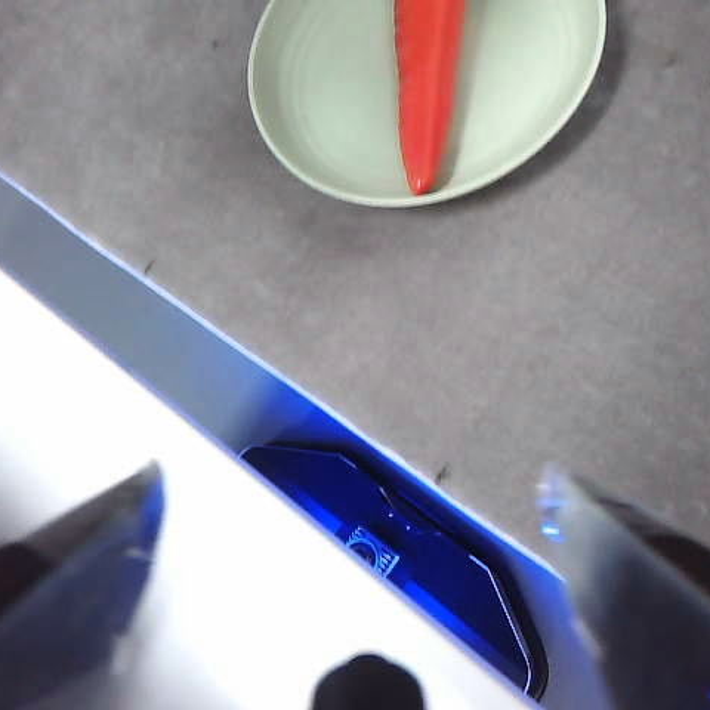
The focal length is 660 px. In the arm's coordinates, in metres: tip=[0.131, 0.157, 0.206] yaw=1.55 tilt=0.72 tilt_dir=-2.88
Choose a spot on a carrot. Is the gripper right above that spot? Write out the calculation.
Carrot: pixel (431, 82)
Spot straight below the gripper: (452, 534)
Offset right in the image ≈ -0.001 m
Offset up in the image ≈ 0.239 m
Image right, in the arm's axes = (cos(yaw), sin(yaw)) = (cos(1.55), sin(1.55)) = (0.021, 1.000)
Image up, in the arm's axes = (-sin(yaw), cos(yaw)) = (-1.000, 0.021)
Move = offset right * image right + offset up * image up = -0.001 * (0.021, 1.000) + 0.239 * (-1.000, 0.021) = (-0.239, 0.004) m
New position = tip + move = (0.131, 0.157) + (-0.239, 0.004) = (-0.108, 0.161) m
Length of the move = sqrt((-0.239)^2 + 0.004^2) = 0.239 m
Lined up (within 0.02 m)? 0.239 >= 0.02, so no
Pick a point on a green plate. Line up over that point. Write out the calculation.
Green plate: pixel (318, 104)
Spot straight below the gripper: (452, 534)
Offset right in the image ≈ -0.071 m
Offset up in the image ≈ 0.252 m
Image right, in the arm's axes = (cos(yaw), sin(yaw)) = (cos(1.55), sin(1.55)) = (0.021, 1.000)
Image up, in the arm's axes = (-sin(yaw), cos(yaw)) = (-1.000, 0.021)
Move = offset right * image right + offset up * image up = -0.071 * (0.021, 1.000) + 0.252 * (-1.000, 0.021) = (-0.253, -0.066) m
New position = tip + move = (0.131, 0.157) + (-0.253, -0.066) = (-0.122, 0.091) m
Length of the move = sqrt((-0.253)^2 + (-0.066)^2) = 0.261 m
Already lined up (within 0.02 m)? 0.261 >= 0.02, so no
